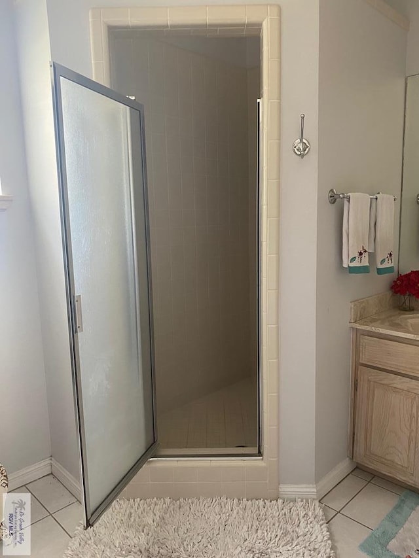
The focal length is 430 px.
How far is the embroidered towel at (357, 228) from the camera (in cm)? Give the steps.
Opposite edges: (357, 192), (354, 272)
Physical span ≈ 37.4 cm
Span in the image = √((357 - 354)² + (272 - 192)²) = 80 px
Depth = focal length · physical span / span in the image = 430 · 37.4 / 80 = 201.0 cm
